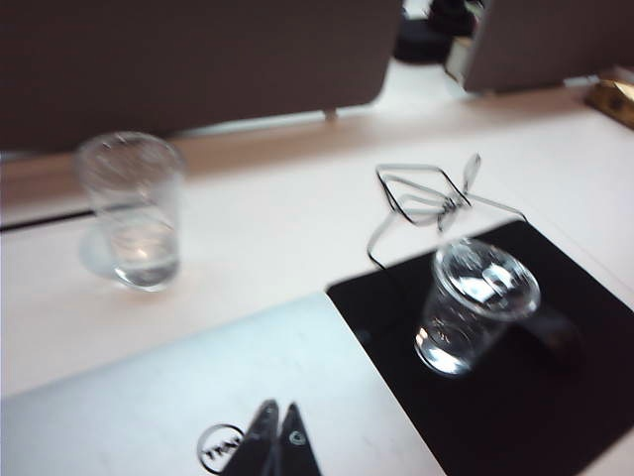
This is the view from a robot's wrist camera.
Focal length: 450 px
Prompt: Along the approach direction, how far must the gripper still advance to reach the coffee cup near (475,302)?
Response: 25.0 centimetres

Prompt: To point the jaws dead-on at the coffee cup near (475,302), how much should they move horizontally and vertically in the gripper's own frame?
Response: right: 13.7 centimetres, then down: 15.7 centimetres

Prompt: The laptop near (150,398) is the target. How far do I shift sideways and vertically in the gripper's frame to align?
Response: left: 14.6 centimetres, then down: 23.3 centimetres

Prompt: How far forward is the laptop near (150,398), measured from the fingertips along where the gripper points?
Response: 21.2 centimetres

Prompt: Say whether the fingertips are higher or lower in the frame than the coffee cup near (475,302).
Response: lower

